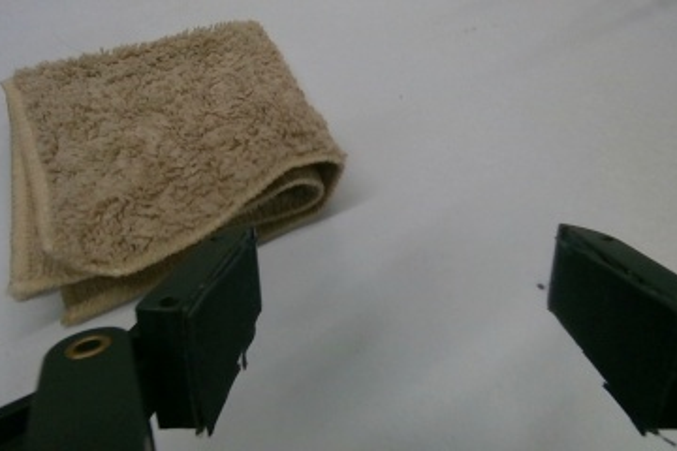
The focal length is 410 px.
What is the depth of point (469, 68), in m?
0.24
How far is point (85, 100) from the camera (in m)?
0.18
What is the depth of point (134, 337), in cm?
6.6
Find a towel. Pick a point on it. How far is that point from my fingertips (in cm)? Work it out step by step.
Where the fingertips would meet: at (396, 252), depth: about 11.4 cm
Towel: at (173, 145), depth: about 17.1 cm
Ahead = object depth - fingertip depth = 17.1 - 11.4 = 5.7 cm
Right of the fingertips: about -8.9 cm
Down from the fingertips: about -4.1 cm
Distance = sqrt(ahead^2 + right^2 + down^2) = sqrt(5.7^2 + (-8.9)^2 + (-4.1)^2) = 11.3 cm
